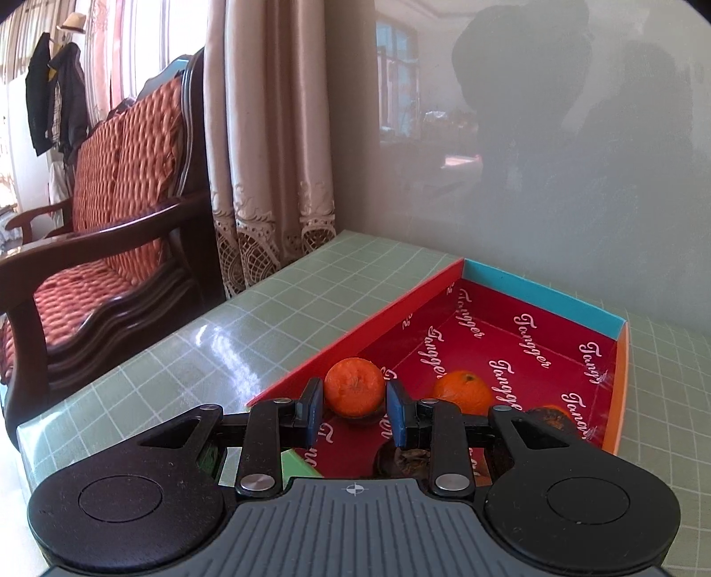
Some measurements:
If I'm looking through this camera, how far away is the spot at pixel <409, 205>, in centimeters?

51.5 centimeters.

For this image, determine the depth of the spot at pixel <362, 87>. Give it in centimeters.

45.8 centimeters.

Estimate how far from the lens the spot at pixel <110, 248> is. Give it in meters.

0.429 meters.

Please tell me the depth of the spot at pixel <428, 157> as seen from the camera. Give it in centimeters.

46.0 centimeters.

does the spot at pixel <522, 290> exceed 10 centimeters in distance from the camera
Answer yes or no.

Yes.

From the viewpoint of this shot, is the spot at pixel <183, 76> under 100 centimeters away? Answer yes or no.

Yes.

